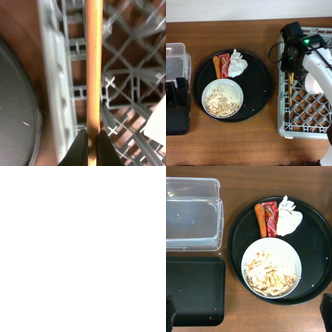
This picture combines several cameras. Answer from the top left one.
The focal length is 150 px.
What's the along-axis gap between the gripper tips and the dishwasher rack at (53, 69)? approximately 6.3 cm
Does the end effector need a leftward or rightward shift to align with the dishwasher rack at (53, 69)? left
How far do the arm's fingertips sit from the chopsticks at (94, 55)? approximately 5.2 cm
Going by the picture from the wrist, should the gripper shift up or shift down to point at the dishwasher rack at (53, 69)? up
